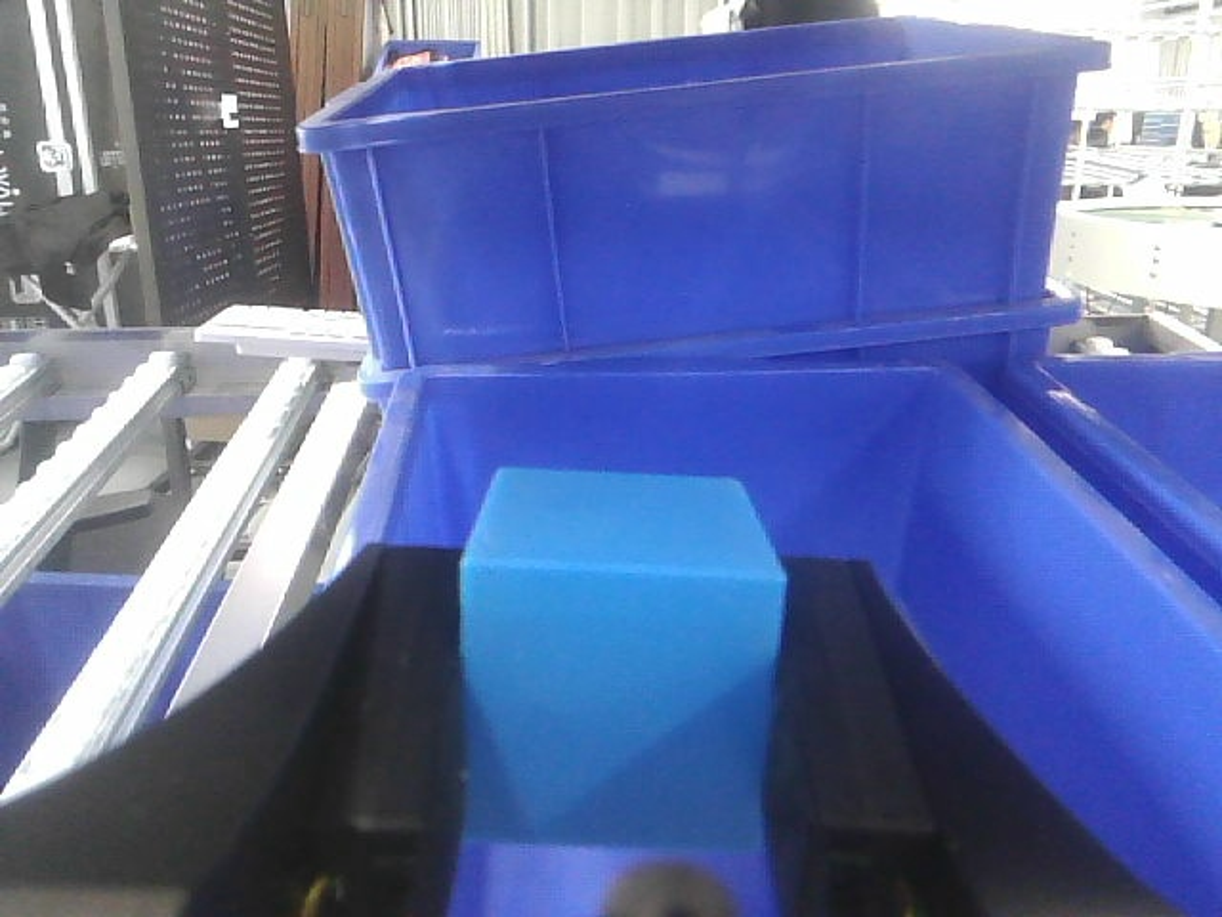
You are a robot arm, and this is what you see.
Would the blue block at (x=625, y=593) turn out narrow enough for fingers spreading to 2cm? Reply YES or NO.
NO.

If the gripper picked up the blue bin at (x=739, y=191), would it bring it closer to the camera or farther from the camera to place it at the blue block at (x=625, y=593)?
Closer.

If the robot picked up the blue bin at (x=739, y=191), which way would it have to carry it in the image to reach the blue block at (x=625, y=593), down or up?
Down.

